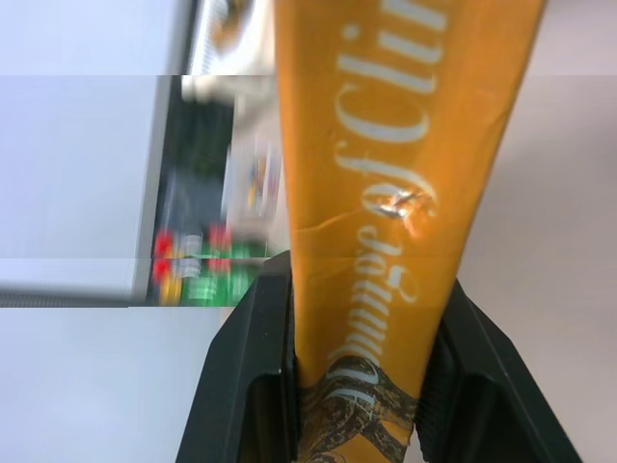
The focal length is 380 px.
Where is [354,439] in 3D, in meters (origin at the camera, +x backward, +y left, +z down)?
(-0.067, -0.008, 0.037)

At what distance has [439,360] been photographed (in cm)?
6.1

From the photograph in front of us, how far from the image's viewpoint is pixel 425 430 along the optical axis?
6.6cm

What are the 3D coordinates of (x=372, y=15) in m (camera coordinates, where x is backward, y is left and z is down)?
(-0.056, -0.010, -0.033)

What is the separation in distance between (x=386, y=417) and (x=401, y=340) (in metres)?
0.02

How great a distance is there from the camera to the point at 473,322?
0.210 ft

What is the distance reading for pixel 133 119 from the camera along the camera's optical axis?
0.81 m

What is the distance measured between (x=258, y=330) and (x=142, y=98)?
894 millimetres

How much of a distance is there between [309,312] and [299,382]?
0.01 m

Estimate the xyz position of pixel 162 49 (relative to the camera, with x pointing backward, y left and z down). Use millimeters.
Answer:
(-858, 334, -420)

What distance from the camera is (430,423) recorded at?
0.06 m

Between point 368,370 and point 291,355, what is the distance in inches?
0.53

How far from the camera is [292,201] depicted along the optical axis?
0.06 meters

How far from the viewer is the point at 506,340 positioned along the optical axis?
0.206 feet

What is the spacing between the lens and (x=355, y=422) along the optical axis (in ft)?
0.22

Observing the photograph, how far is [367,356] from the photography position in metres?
0.06

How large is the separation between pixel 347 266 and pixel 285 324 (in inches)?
0.59

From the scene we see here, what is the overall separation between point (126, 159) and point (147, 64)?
0.748 feet
